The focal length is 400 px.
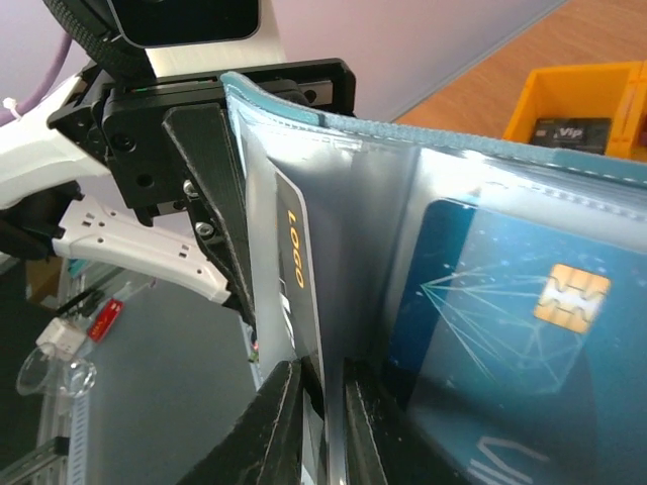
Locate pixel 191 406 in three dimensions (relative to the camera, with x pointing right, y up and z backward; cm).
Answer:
(-19.7, -25.5, -60.2)

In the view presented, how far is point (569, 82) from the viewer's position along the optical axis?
0.507m

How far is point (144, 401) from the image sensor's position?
25.65 inches

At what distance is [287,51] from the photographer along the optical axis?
636mm

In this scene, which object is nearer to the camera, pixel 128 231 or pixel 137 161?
pixel 137 161

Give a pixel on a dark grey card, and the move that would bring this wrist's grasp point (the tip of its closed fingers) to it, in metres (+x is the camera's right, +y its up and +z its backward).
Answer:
(288, 263), offset (-0.008, 0.028, 0.004)

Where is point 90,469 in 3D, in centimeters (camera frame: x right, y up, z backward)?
(-36.9, -36.8, -63.0)

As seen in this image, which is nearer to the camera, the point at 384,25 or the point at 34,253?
the point at 34,253

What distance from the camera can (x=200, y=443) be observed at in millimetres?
561

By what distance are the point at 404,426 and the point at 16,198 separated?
38.9 centimetres

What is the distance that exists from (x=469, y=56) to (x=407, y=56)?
0.136 m

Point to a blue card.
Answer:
[504, 323]

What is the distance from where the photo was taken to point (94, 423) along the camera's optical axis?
2.222 feet

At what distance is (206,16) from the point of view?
0.125 metres

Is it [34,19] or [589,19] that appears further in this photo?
[589,19]

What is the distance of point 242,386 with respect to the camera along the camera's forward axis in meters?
0.578

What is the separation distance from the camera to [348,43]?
66.2 centimetres

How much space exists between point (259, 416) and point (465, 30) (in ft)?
2.689

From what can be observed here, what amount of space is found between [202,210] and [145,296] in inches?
28.08
